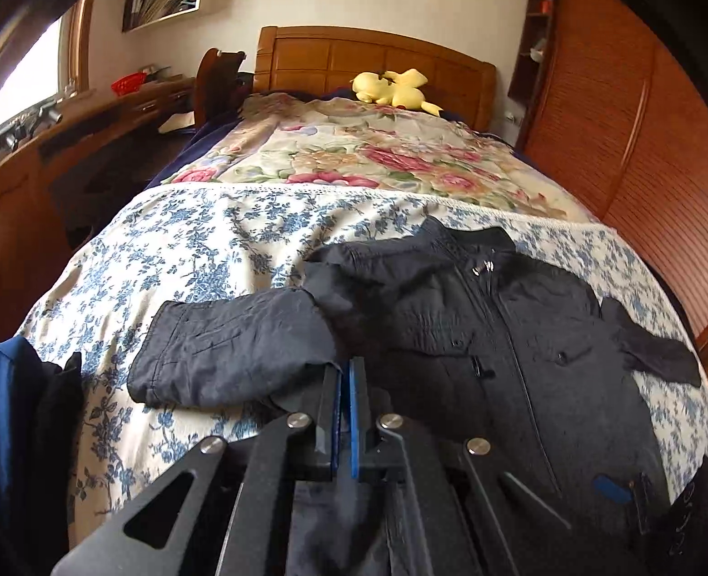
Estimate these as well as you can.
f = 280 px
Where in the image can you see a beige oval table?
not visible
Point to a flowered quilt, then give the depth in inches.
(374, 154), 30.1 in
